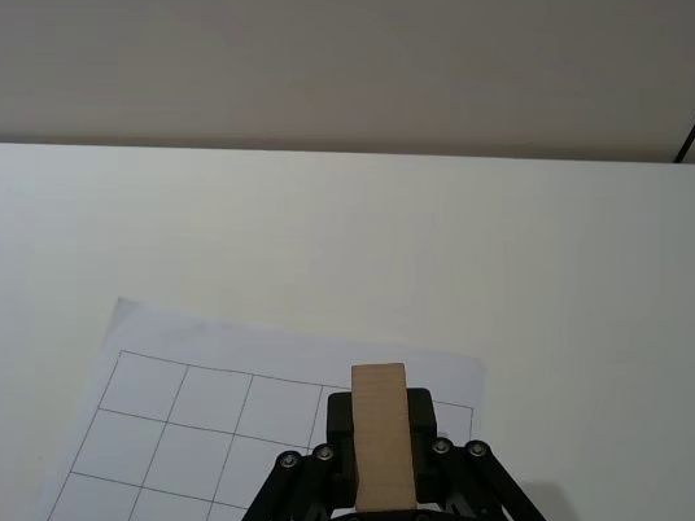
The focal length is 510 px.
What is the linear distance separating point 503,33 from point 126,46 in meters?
0.228

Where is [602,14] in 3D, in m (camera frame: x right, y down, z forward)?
(0.129, -0.124, 0.255)

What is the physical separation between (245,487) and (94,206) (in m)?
0.223

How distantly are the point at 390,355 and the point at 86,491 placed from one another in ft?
0.562

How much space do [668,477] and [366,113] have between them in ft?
0.865

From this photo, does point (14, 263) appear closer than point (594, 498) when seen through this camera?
No

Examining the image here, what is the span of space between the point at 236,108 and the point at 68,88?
121 mm

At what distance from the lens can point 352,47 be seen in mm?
297

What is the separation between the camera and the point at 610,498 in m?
0.229

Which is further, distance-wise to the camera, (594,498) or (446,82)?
(446,82)

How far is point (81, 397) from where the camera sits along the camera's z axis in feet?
0.940

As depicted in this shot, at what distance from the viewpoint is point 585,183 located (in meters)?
0.318

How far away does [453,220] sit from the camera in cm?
31.7

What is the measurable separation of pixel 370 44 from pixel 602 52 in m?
0.126

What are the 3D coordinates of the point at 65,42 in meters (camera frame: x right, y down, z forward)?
(-0.178, -0.138, 0.330)

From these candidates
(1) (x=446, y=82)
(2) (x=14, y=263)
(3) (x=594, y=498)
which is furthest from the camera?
(2) (x=14, y=263)

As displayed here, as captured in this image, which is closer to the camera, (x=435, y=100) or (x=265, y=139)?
(x=435, y=100)

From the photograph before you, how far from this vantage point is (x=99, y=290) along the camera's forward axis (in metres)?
0.321

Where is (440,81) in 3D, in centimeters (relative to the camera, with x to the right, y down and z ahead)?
(5.5, -10.7, 30.5)

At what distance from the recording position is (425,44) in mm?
287

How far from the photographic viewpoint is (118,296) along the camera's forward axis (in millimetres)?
317

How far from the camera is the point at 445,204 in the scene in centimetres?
32.4

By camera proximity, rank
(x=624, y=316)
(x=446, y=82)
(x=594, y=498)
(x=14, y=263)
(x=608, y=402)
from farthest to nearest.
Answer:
(x=14, y=263), (x=446, y=82), (x=624, y=316), (x=608, y=402), (x=594, y=498)
